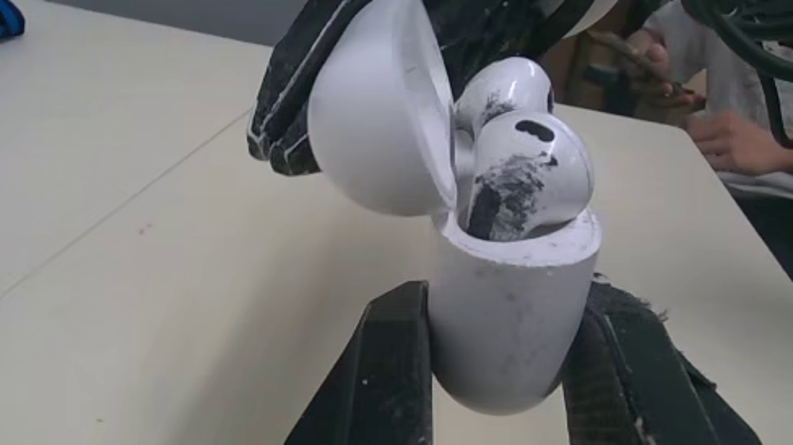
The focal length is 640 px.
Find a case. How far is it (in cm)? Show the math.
Pixel: (512, 311)
Opposite edges: (328, 58), (563, 357)
Span in the image = √((563 − 328)² + (357 − 58)²) = 380 px
True span ≈ 4.6 cm
Distance from the camera = focal length × true span / span in the image = 640 × 4.6 / 380 = 7.7 cm
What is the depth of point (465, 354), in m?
0.08
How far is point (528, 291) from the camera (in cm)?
7.1
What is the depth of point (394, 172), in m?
0.08
